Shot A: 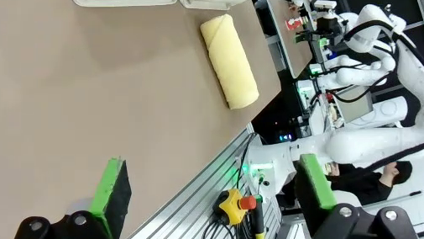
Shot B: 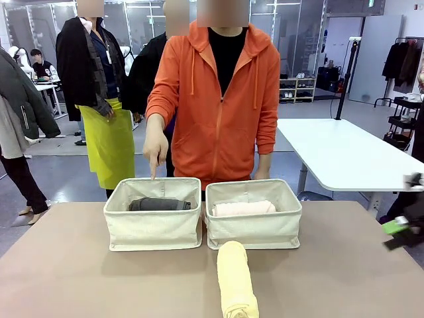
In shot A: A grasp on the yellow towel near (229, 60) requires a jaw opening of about 79 millimeters.
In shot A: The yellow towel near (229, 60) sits 668 millimeters from the camera.
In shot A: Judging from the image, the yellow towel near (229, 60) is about 208 millimeters long.
